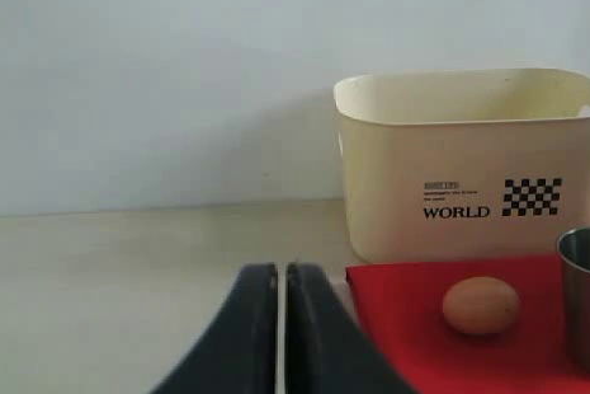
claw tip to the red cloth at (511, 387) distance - 13.5 inches
